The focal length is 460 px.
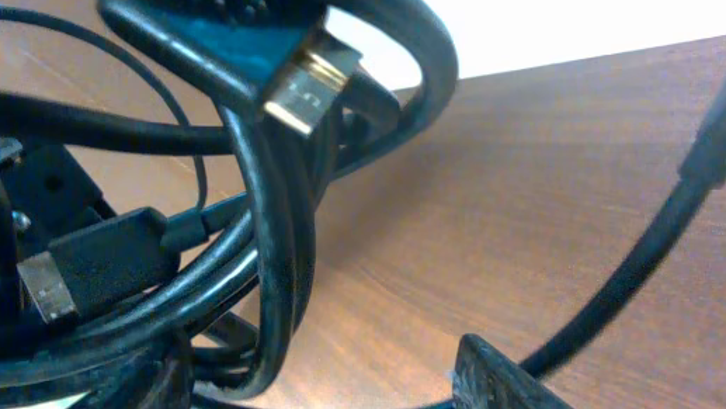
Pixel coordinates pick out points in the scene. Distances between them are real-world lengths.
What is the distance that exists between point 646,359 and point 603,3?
416mm

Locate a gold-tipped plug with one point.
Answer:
[304,89]

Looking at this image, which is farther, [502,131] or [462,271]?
[502,131]

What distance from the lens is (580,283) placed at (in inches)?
18.55

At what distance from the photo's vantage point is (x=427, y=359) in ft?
1.79

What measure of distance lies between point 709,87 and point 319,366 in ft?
1.92

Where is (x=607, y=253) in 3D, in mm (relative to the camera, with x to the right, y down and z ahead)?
(240, 48, 469)

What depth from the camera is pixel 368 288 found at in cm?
70.5

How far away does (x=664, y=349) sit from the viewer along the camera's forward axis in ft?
1.27

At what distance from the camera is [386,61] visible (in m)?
0.99

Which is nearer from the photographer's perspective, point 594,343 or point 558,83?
point 594,343

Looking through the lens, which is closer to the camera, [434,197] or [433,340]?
[433,340]

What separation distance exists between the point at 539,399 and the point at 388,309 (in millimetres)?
589

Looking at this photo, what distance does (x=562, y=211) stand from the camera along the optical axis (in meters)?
0.54

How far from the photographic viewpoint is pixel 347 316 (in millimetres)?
702

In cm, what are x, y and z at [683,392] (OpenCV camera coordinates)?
(23.9, 14.1, 36.3)

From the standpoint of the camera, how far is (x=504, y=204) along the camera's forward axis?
1.995 feet

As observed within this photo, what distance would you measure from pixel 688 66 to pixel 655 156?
126 millimetres
